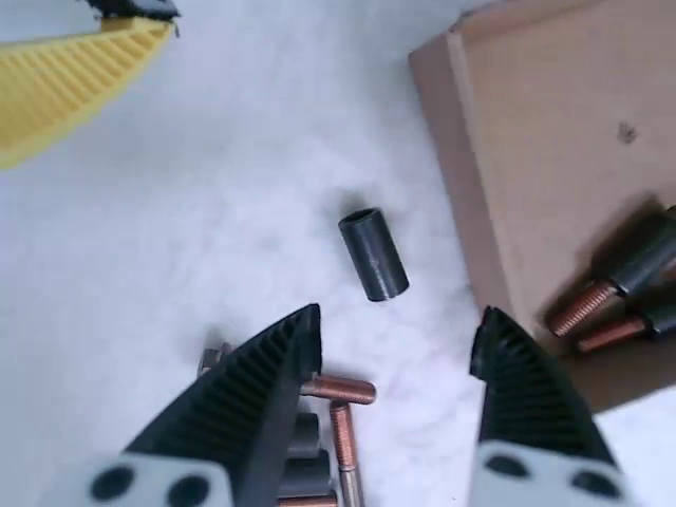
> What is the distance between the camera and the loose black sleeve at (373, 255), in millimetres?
178mm
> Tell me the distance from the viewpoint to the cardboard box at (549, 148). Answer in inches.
7.8in
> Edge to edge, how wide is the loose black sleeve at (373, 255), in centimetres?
1.7cm
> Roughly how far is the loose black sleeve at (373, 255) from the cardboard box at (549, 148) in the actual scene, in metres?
0.088m
